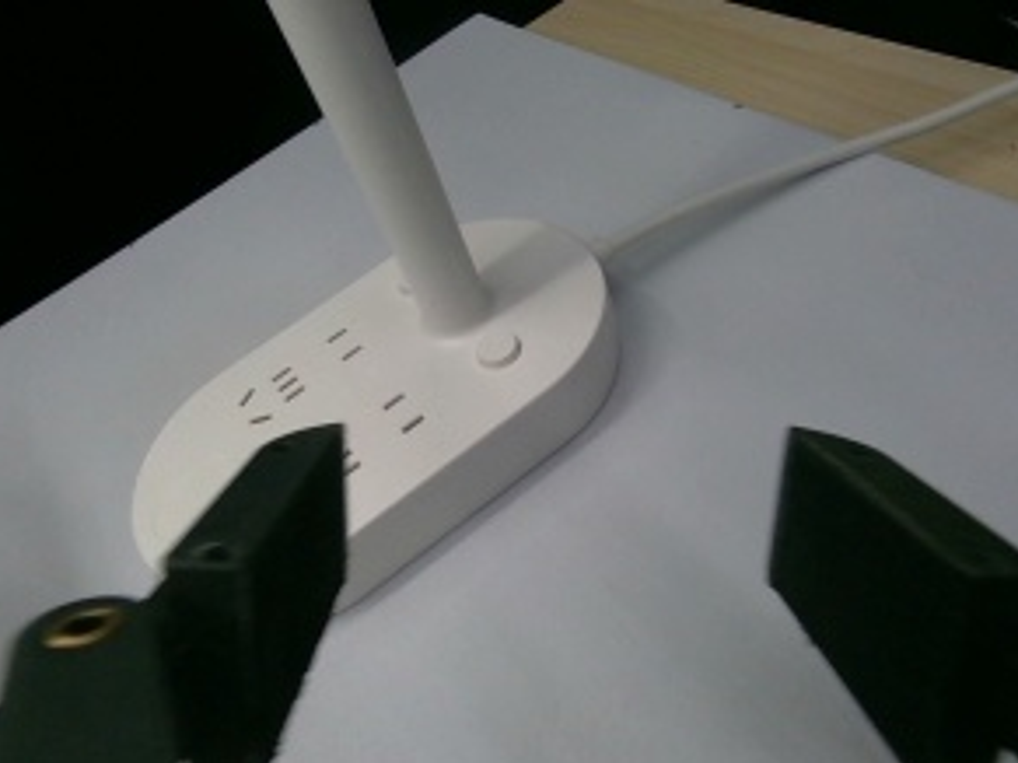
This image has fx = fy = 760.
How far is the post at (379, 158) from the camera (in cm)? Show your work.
Actual span: about 2.0 cm
Opposite edges: (354, 171), (420, 138)
Apparent span = sqrt((420 - 354)^2 + (171 - 138)^2) = 74 px
Distance from the camera = focal length * actual span / apparent span = 760 * 2.0 / 74 = 20.5 cm
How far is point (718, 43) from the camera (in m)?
0.397
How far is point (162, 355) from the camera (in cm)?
35.3
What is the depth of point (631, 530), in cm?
22.8
